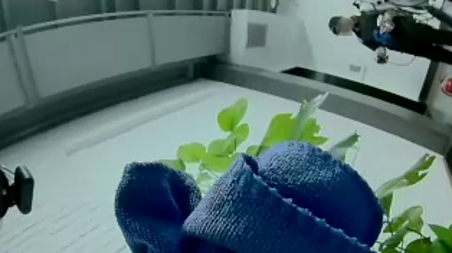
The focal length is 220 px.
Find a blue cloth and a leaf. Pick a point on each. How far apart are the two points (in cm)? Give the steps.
Blue cloth: at (291, 213), depth ≈ 7.5 cm
Leaf: at (228, 118), depth ≈ 74.3 cm
Offset in the image plane ≈ 15.6 cm
Depth offset = 74.3 - 7.5 = 66.8 cm
Total distance = √(offset in the image plane² + depth offset²) = √(15.6² + 66.8²) = 68.6 cm
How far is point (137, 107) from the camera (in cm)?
245.2
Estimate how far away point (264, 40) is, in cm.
334.7
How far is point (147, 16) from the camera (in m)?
2.072
